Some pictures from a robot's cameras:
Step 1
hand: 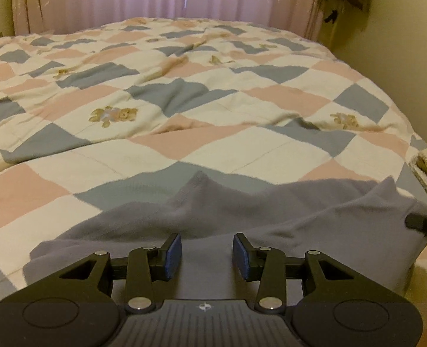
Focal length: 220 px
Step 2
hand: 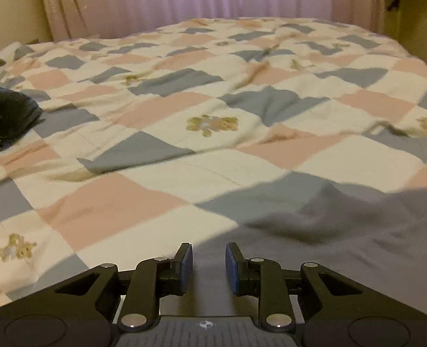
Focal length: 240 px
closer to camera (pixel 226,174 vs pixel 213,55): Pixel 226,174
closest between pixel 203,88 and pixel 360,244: Pixel 360,244
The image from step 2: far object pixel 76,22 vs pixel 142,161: Pixel 76,22
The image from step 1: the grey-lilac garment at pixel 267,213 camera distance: 0.20 m
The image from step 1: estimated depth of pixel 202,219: 0.18 m
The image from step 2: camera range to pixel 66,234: 0.25 m
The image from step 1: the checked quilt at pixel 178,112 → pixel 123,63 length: 0.26 m
